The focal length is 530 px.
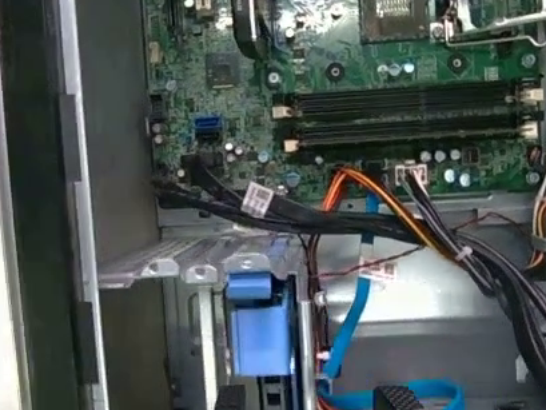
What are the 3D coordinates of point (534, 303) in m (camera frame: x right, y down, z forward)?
(0.130, 0.049, 0.262)

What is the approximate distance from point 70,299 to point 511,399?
299mm

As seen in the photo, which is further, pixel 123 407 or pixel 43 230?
pixel 123 407

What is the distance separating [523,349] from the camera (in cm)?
24.0

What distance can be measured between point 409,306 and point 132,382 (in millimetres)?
184

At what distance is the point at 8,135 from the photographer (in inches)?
7.44

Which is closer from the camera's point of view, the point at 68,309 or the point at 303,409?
the point at 68,309

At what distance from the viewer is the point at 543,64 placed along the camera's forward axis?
330 mm

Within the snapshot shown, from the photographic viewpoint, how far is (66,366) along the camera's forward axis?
0.193 m

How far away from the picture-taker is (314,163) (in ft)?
1.102

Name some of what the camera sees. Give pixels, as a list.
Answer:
- flat blue cable (434, 387)

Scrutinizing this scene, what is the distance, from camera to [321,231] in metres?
0.283

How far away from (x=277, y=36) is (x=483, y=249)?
17.4 cm

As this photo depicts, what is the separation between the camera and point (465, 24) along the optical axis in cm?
31.5

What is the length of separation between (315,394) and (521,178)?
201 millimetres

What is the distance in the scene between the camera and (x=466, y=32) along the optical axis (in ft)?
1.032

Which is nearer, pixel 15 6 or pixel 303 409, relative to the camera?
pixel 15 6

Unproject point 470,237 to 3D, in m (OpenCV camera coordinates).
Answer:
(0.108, 0.017, 0.287)
